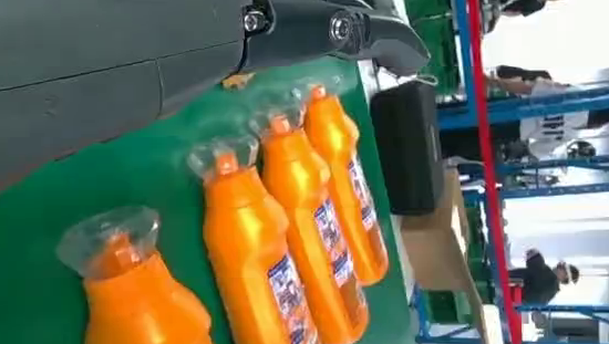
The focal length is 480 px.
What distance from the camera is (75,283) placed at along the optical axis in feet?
0.95

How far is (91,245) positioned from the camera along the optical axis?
0.27 m

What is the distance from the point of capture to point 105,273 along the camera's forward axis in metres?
0.27

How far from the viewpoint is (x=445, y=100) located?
2.27 meters
